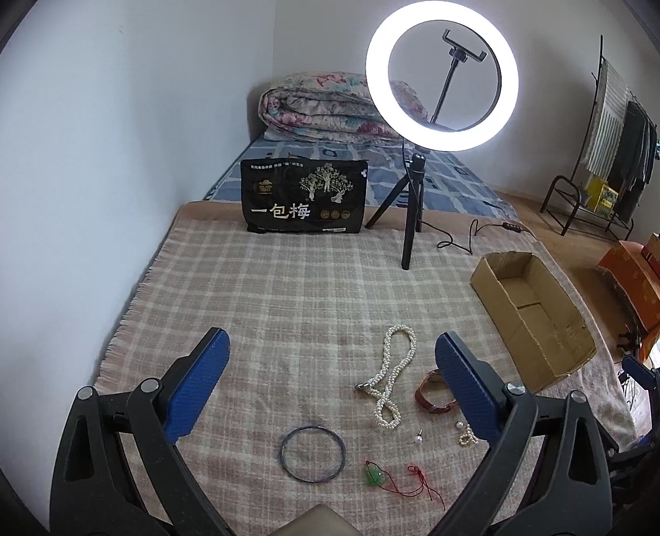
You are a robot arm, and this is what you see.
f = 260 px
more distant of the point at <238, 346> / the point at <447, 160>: The point at <447, 160>
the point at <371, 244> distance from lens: 20 in
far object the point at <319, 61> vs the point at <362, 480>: The point at <319, 61>
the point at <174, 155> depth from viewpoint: 18 in
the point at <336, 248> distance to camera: 19 in
